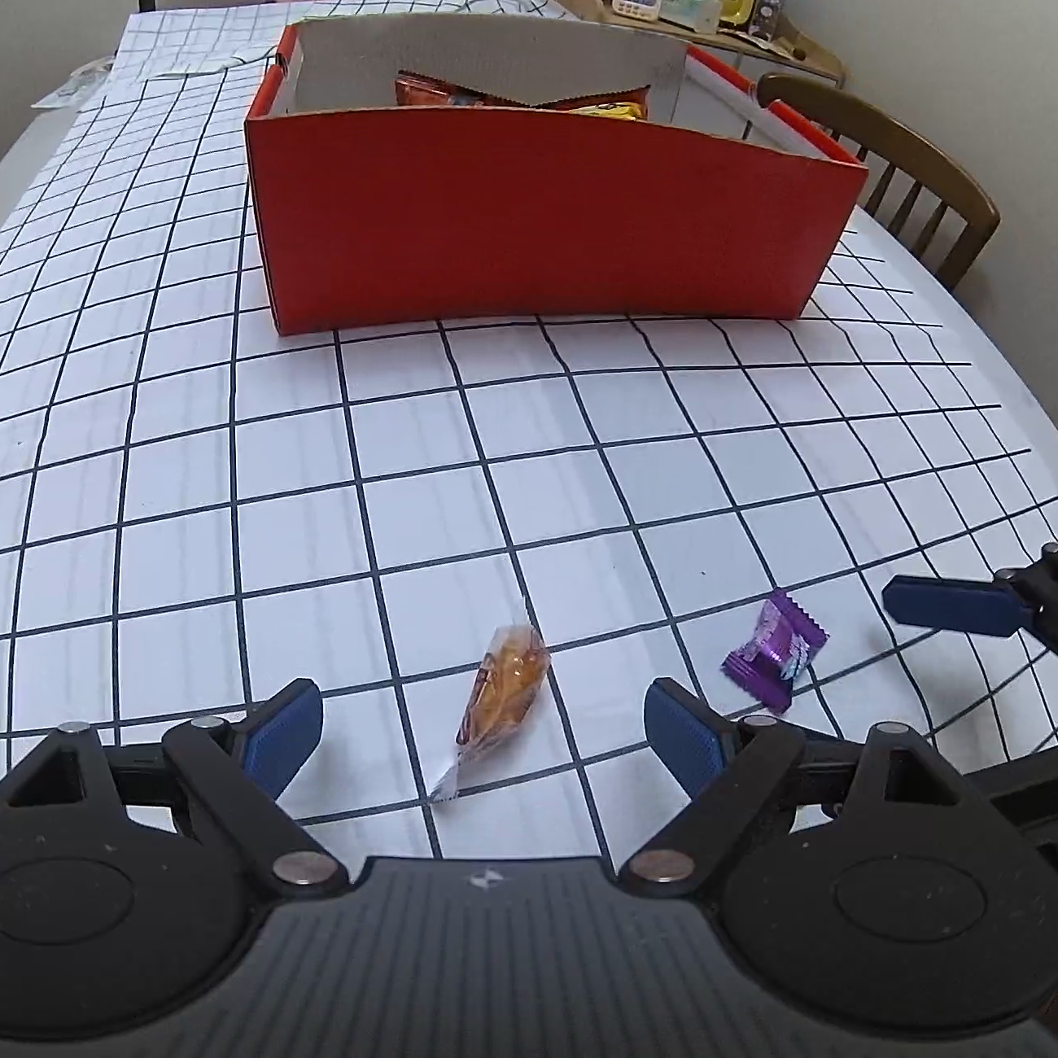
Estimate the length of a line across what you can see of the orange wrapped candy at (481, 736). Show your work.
Physical span ≈ 5.7 cm
Edge pixels: (453, 799), (533, 627)
Span in the image = sqrt((533 - 453)^2 + (799 - 627)^2) = 190 px
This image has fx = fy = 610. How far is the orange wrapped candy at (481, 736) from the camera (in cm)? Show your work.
Distance = focal length * physical span / span in the image = 610 * 5.7 / 190 = 18.3 cm
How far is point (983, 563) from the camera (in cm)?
23.1
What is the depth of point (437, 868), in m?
0.060
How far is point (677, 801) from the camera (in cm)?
17.1
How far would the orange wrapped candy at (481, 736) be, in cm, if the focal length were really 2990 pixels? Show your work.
Distance = focal length * physical span / span in the image = 2990 * 5.7 / 190 = 89.7 cm
